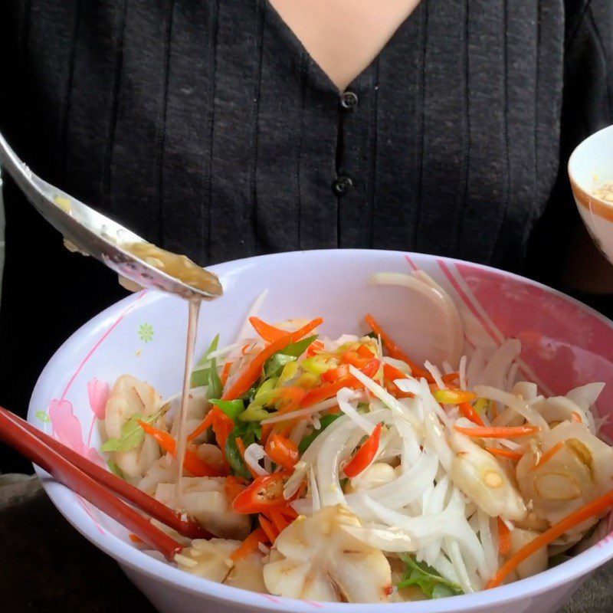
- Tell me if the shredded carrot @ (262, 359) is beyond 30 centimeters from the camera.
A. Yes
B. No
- A
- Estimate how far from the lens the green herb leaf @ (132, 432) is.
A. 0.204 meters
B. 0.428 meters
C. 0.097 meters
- B
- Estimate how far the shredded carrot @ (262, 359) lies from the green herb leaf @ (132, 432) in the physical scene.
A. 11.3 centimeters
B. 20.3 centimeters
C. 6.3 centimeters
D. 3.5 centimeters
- C
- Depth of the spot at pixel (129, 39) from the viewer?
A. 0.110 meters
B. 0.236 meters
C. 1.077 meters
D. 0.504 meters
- D
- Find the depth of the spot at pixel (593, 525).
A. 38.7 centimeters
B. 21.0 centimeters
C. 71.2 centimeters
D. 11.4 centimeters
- A
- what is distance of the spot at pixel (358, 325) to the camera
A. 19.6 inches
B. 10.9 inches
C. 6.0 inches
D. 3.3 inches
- A
